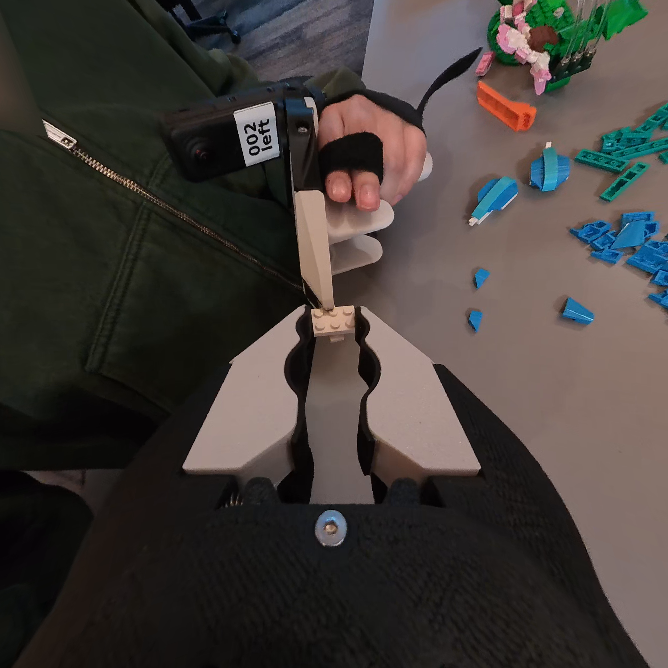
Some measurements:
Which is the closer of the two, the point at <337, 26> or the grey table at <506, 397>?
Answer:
the grey table at <506, 397>
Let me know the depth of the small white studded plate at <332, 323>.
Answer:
14.7 centimetres
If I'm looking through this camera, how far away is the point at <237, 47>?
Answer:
209.1 centimetres
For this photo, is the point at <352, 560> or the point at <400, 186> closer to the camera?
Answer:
the point at <352, 560>
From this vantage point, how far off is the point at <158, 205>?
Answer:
21.9 centimetres
